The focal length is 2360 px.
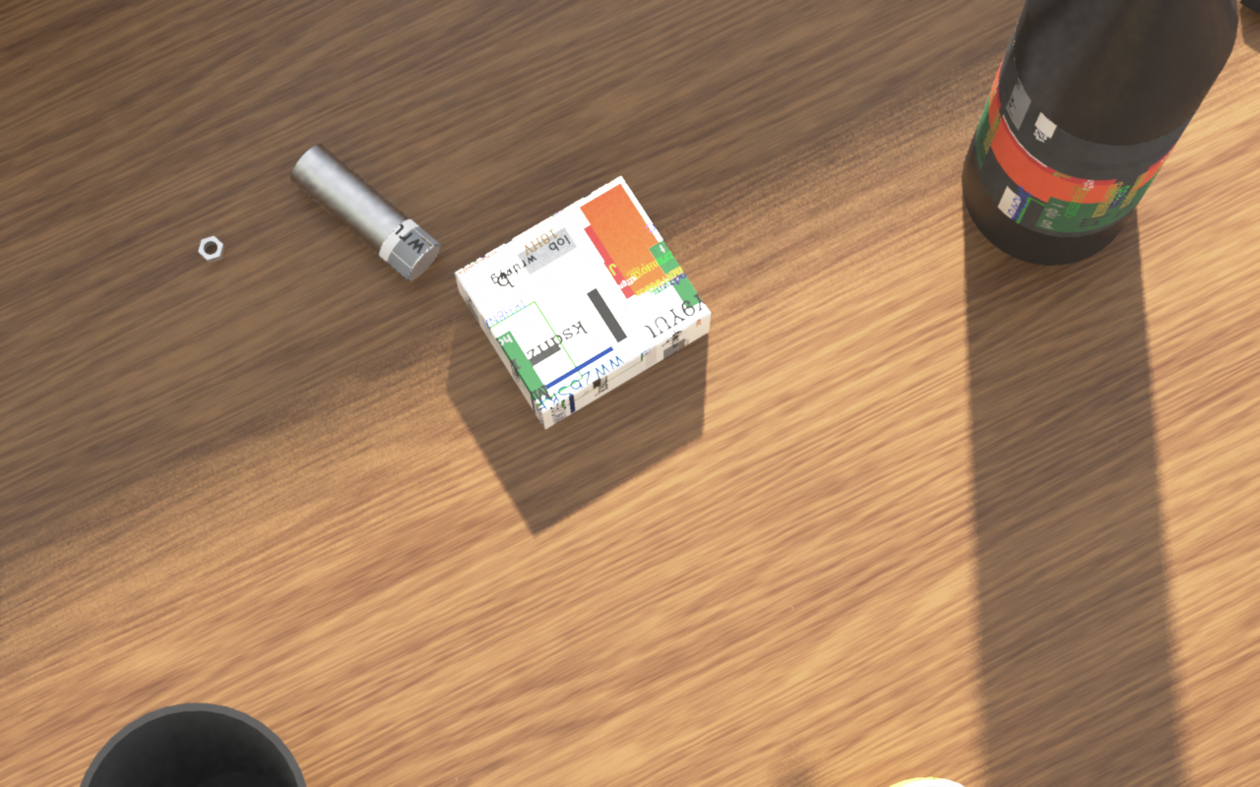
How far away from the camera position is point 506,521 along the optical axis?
1001 millimetres

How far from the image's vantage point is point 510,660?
0.986 metres

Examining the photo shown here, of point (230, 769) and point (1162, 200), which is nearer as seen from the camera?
point (230, 769)

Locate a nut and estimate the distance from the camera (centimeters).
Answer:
(208,243), 102.9 centimeters

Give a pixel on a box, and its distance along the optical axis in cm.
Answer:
[583, 302], 99.4 cm

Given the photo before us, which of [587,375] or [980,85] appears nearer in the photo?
[587,375]

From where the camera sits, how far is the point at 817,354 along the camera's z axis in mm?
1018

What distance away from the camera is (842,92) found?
104.8 centimetres

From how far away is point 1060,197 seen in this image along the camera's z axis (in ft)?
3.099

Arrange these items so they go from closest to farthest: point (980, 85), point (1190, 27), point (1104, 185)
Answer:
point (1190, 27) < point (1104, 185) < point (980, 85)

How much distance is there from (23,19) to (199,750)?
35.0 centimetres

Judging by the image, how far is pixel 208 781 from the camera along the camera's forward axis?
0.970 m

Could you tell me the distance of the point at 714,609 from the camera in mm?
991

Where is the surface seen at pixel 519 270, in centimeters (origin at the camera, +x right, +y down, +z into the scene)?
(-4.7, -5.2, 99.7)

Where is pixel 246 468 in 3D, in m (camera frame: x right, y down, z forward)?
(-0.164, 0.032, 1.007)

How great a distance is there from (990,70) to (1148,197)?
0.090m

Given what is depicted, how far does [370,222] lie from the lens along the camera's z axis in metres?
1.013

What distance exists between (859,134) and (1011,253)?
0.086m

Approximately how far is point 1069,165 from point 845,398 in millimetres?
157
